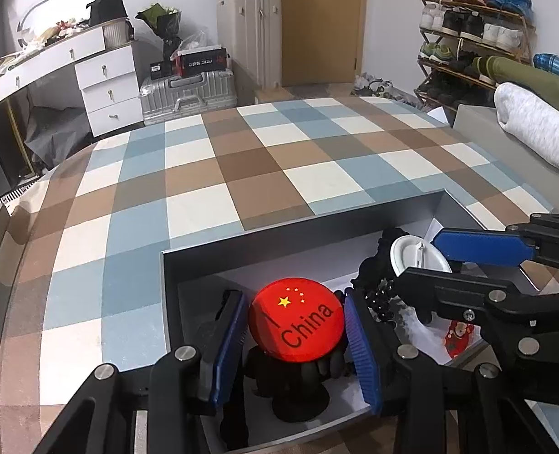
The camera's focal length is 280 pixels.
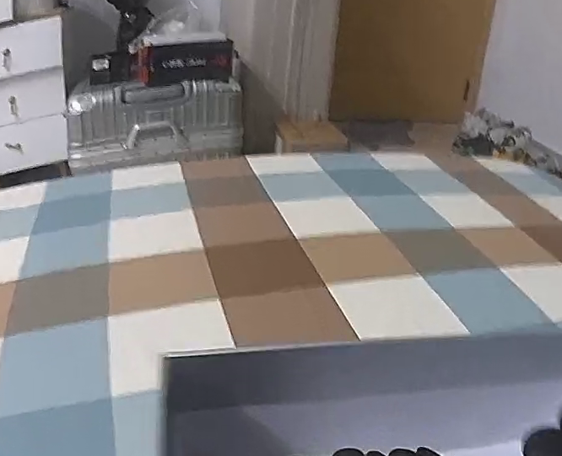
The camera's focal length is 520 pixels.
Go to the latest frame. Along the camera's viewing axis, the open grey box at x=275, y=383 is 0.156 metres out.
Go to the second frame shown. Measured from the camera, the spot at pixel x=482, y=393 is 0.176 metres away.
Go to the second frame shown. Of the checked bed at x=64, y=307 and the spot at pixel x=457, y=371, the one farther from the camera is the checked bed at x=64, y=307.
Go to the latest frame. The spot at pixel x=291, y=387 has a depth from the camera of 0.158 metres.
